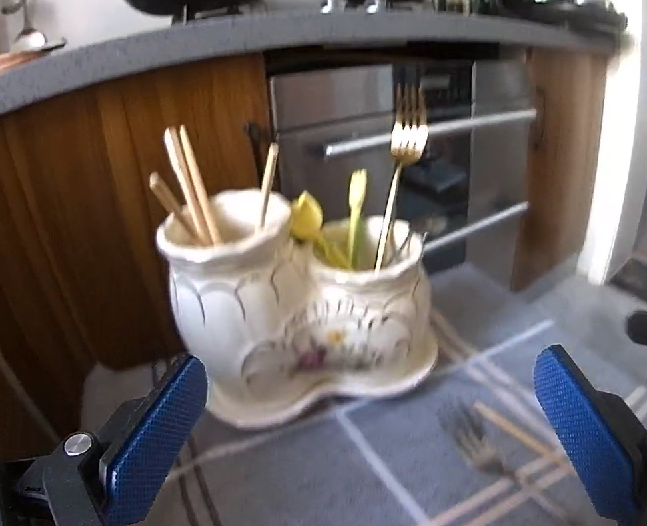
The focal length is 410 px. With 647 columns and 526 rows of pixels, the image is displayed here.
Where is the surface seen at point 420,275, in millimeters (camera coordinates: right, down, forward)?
(63, 8, 262)

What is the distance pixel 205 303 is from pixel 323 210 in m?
0.409

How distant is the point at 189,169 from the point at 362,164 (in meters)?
0.394

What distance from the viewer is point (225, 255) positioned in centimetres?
20.9

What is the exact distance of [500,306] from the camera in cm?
37.4

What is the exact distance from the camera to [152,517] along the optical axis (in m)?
0.219

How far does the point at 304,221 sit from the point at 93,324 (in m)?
0.392

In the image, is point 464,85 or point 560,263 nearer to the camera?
point 464,85

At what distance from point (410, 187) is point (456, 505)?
1.808 ft

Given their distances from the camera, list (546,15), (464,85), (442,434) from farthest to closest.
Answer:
(546,15) > (464,85) > (442,434)

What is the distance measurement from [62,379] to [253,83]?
48.9 centimetres

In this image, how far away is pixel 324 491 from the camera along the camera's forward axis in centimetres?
23.6

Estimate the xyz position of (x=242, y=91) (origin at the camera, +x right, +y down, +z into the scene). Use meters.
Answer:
(-0.105, -0.212, 0.476)

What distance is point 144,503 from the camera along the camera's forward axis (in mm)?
73

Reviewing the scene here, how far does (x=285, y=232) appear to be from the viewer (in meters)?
0.232

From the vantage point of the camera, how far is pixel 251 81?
1.559 feet

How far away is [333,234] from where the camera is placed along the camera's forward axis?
0.291m

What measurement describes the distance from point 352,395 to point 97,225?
36.3cm

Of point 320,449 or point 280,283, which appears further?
point 320,449

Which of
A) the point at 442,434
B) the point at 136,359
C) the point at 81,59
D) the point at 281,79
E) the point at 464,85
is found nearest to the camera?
the point at 442,434

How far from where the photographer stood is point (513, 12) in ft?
2.527

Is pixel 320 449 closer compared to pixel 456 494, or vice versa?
pixel 456 494

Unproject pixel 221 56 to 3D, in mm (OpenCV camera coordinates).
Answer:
(-129, -246, 442)
